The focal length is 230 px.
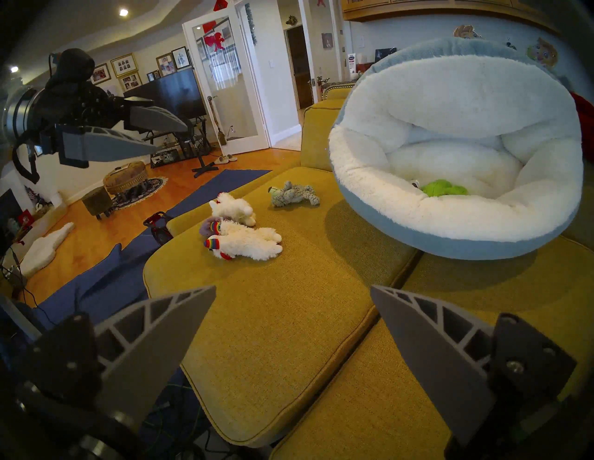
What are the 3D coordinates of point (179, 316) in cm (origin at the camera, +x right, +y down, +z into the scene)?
(-4.2, 3.3, 7.8)

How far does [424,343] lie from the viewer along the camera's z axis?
0.070m

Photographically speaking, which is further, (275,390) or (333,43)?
(333,43)

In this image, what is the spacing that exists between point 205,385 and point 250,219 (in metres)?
0.376

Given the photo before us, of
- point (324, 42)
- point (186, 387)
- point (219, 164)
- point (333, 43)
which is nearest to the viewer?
point (186, 387)

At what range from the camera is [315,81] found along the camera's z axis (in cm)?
161.8

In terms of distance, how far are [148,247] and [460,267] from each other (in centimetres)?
207.5

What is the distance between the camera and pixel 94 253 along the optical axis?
2.026 m

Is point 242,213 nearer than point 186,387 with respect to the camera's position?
Yes

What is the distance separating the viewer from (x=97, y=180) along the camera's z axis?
3.744 m

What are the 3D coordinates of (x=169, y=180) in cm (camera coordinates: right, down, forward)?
(-187.9, -70.8, 327.5)

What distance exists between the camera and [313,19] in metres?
1.499

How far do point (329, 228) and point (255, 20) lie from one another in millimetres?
3646

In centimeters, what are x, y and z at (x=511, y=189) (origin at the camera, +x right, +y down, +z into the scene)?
(45.5, -7.8, 39.6)

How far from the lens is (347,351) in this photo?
0.356m

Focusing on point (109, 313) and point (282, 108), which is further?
point (282, 108)

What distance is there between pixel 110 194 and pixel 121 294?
2.250 m

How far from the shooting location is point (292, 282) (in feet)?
1.410

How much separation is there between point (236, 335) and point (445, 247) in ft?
1.206

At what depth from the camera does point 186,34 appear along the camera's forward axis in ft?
8.650

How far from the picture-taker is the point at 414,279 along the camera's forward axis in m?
0.404

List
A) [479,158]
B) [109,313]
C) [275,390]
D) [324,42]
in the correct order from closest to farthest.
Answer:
[275,390]
[479,158]
[109,313]
[324,42]

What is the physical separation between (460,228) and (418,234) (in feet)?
0.197
